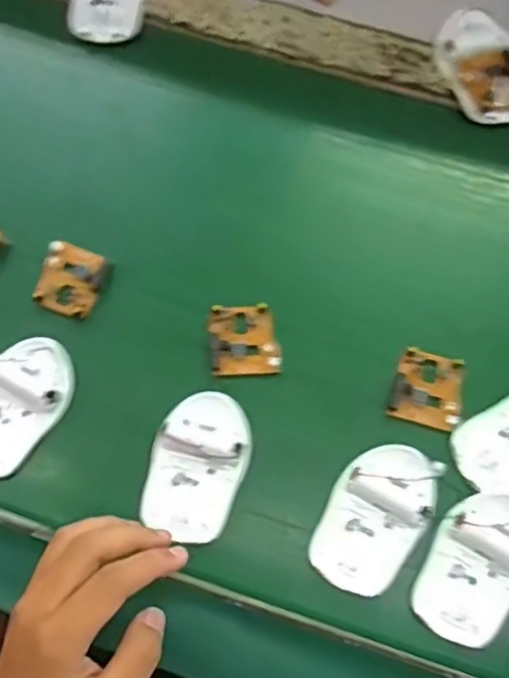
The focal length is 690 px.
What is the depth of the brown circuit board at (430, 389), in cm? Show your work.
Opposite edges: (389, 392), (461, 413)
Actual size ≈ 5.0 cm
Size in the image = √((461 - 389)² + (413 - 392)²) = 75 px
Depth = focal length × actual size / size in the image = 690 × 5.0 / 75 = 46.0 cm
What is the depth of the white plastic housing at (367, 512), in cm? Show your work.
Opposite edges: (409, 446), (338, 589)
Actual size ≈ 10.1 cm
Size in the image = √((409 - 338)² + (589 - 446)²) = 160 px
Depth = focal length × actual size / size in the image = 690 × 10.1 / 160 = 43.6 cm
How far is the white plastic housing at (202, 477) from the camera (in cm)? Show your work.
Opposite edges: (231, 397), (174, 540)
Actual size ≈ 9.9 cm
Size in the image = √((231 - 174)² + (540 - 397)²) = 154 px
Depth = focal length × actual size / size in the image = 690 × 9.9 / 154 = 44.4 cm
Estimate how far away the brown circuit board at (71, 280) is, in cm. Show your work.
Opposite edges: (83, 248), (57, 314)
Actual size ≈ 5.1 cm
Size in the image = √((83 - 57)² + (314 - 248)²) = 71 px
Depth = focal length × actual size / size in the image = 690 × 5.1 / 71 = 49.6 cm
